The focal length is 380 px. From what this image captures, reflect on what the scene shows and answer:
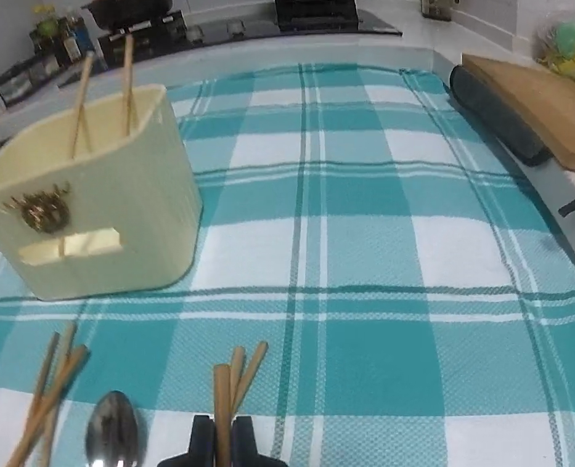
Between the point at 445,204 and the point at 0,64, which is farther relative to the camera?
the point at 0,64

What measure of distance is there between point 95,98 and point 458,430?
782mm

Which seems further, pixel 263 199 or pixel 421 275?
pixel 263 199

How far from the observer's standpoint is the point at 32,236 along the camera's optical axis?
0.234 metres

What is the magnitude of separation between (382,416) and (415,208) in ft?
0.637

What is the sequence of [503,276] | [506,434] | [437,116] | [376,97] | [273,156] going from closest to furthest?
[506,434]
[503,276]
[273,156]
[437,116]
[376,97]

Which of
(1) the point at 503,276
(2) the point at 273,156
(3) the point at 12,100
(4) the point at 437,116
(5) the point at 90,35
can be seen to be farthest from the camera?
(5) the point at 90,35

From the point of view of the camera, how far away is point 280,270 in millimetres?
285

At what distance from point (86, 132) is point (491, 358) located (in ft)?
1.223

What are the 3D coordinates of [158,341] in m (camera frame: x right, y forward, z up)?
(-0.089, 0.243, -0.074)

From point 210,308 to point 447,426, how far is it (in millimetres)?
177

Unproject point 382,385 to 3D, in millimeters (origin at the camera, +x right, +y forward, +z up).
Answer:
(59, 207, -86)

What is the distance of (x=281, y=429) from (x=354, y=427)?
4.1cm

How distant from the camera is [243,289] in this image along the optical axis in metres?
0.273

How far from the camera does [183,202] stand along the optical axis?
11.73 inches

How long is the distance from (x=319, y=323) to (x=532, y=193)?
11.35 inches

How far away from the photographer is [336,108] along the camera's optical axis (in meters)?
0.509

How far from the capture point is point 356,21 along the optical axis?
30.06 inches

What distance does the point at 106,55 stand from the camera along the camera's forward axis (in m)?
0.812

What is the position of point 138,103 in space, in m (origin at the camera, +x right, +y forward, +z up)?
(-0.121, 0.299, 0.119)

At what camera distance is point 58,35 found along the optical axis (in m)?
0.932

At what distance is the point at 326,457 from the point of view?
0.578ft

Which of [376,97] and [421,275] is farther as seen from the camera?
[376,97]
